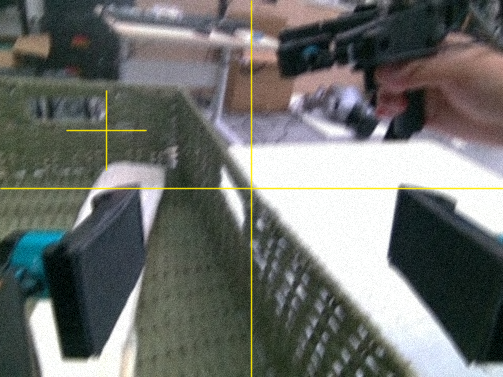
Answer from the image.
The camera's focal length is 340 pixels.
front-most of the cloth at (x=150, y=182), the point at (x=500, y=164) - The cloth at (x=150, y=182).
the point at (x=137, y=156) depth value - 43.1 cm.
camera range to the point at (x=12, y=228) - 31.8 cm.
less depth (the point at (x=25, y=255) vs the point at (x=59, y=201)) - The point at (x=25, y=255).
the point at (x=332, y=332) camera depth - 18.1 cm.
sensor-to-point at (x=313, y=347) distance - 19.9 cm.
